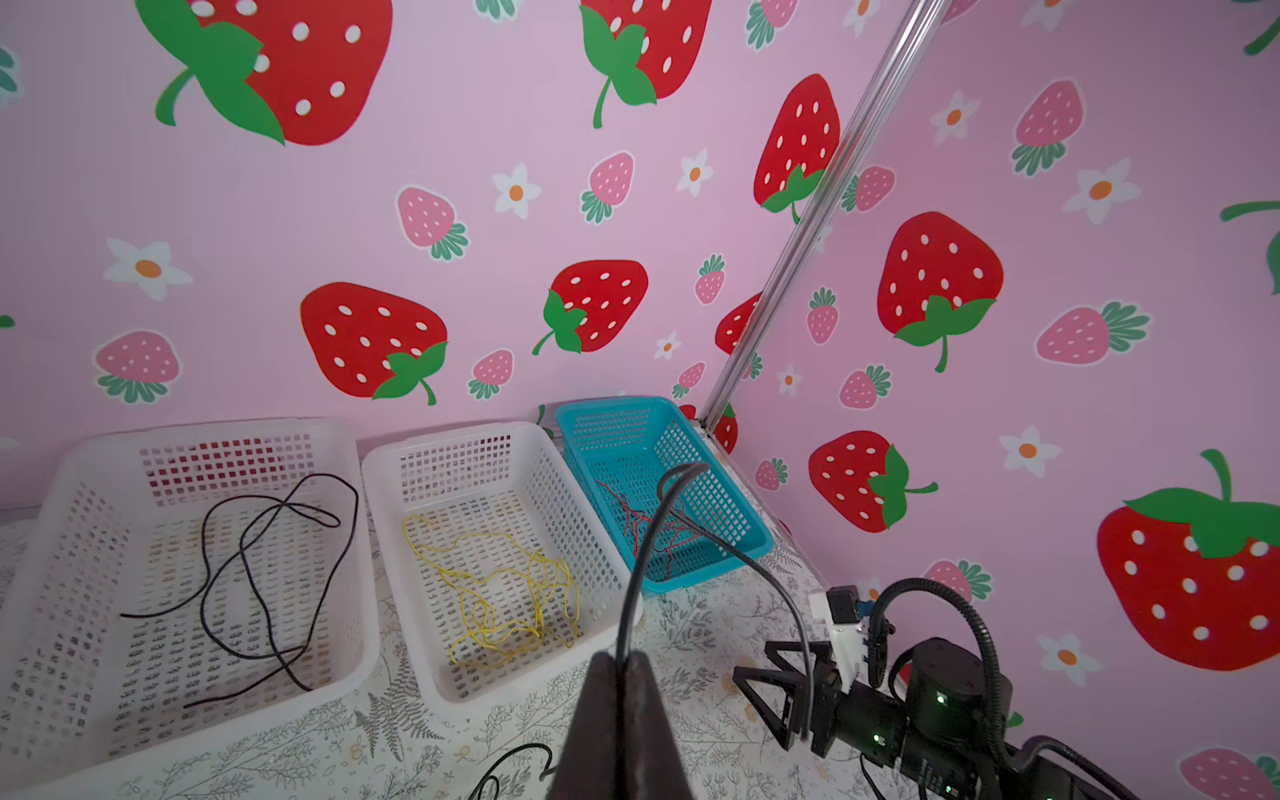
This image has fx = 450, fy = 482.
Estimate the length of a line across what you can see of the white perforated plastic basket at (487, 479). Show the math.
Physical span ≈ 35.3 cm
Edge pixels: (468, 428), (538, 685)
Span in pixels = √((538 − 468)² + (685 − 428)²) = 266 px
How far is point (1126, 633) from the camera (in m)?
0.540
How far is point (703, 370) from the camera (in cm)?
99.4
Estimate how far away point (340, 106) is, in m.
0.448
